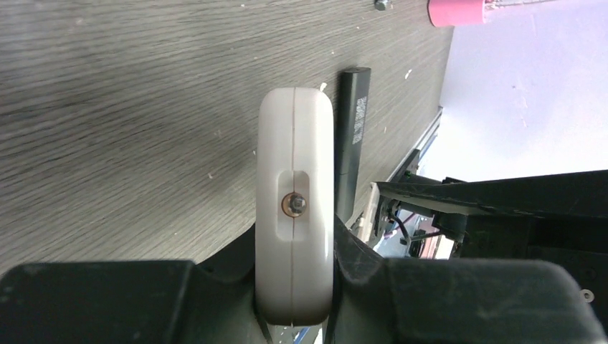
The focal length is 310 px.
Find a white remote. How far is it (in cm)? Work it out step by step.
Position in the image: (294, 193)
Opposite edges: (293, 325), (296, 87)
Apparent span = √((296 - 293)² + (325 - 87)²) = 238 px
Physical span ≈ 5.8 cm
Depth = focal length × physical span / apparent span = 310 × 5.8 / 238 = 7.6 cm
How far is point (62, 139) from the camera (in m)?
0.10
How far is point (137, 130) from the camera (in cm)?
12.1
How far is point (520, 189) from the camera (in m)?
0.16
